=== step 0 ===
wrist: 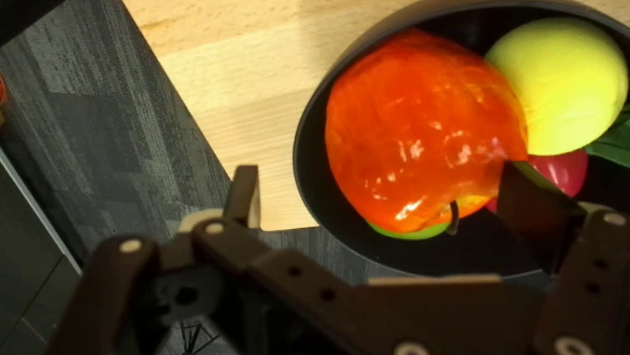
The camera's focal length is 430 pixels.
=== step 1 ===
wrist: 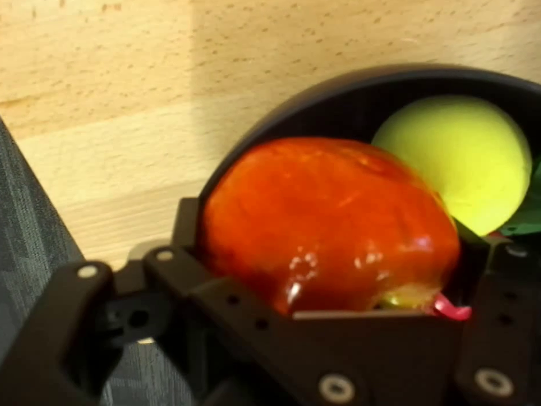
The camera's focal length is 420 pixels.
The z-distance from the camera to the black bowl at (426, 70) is 0.13 metres.
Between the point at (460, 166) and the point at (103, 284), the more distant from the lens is the point at (460, 166).
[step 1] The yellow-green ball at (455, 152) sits 0.15 metres from the camera.
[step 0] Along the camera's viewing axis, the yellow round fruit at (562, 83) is 0.17 metres out.
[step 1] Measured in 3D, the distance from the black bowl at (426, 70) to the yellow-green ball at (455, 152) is 0.03 metres.
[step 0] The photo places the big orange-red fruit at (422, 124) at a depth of 0.15 metres.
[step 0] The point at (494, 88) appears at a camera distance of 0.16 metres.
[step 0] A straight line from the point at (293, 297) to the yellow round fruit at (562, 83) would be 0.14 metres long.
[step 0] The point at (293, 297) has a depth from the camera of 0.08 metres.
